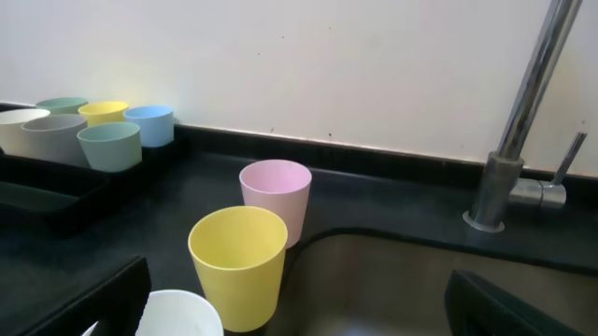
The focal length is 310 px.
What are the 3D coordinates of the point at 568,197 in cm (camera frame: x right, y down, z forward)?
(39.5, 3.8, 44.3)

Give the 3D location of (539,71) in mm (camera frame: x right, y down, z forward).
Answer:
(243, -100, 305)

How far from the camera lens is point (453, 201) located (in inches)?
17.04

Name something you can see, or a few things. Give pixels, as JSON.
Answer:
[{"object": "tray", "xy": [38, 202]}]

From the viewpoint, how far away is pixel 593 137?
423 millimetres

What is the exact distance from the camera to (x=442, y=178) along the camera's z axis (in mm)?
467

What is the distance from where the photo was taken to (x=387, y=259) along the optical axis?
0.34m

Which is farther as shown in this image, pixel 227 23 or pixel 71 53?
pixel 71 53

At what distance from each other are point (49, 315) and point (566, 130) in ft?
1.87

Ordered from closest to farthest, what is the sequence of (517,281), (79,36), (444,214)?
(517,281), (444,214), (79,36)

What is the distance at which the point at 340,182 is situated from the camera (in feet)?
1.57

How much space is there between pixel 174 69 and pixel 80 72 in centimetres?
20.3

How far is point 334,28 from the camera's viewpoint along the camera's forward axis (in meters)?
0.43

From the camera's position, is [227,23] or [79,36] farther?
[79,36]

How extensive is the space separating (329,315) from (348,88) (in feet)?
1.05

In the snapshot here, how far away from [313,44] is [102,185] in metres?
0.34

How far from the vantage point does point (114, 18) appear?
0.51 m

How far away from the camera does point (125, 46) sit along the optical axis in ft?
1.72
